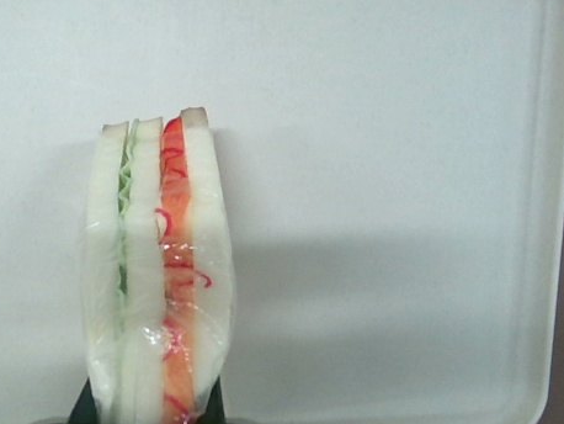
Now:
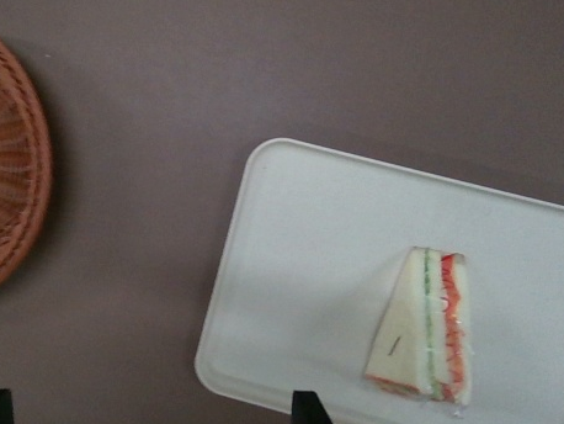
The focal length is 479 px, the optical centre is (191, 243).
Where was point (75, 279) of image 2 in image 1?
out of view
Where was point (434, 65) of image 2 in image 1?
out of view
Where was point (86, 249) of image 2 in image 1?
out of view
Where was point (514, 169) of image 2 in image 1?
out of view
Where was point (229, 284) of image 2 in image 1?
out of view
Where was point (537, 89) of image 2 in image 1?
out of view
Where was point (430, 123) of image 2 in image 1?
out of view
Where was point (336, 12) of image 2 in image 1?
out of view
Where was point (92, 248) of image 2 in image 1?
out of view
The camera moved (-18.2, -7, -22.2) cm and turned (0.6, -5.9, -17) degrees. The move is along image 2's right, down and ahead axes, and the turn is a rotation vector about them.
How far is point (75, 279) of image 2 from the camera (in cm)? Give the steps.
Match in image 1: out of view, so can't triangulate
Depth by eye ≈ 50.4 cm
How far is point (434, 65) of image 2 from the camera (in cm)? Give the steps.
Match in image 1: out of view, so can't triangulate
Depth by eye ≈ 43.2 cm
